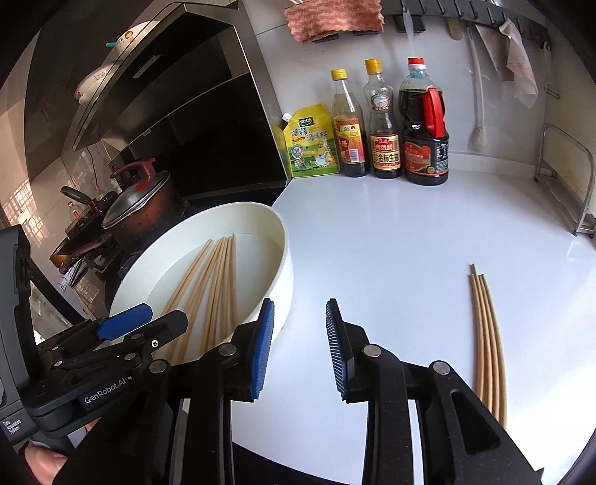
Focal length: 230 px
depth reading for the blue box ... not in frame
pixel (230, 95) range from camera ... 41.9 centimeters
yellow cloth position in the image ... not found
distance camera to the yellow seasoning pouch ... 51.1 centimeters
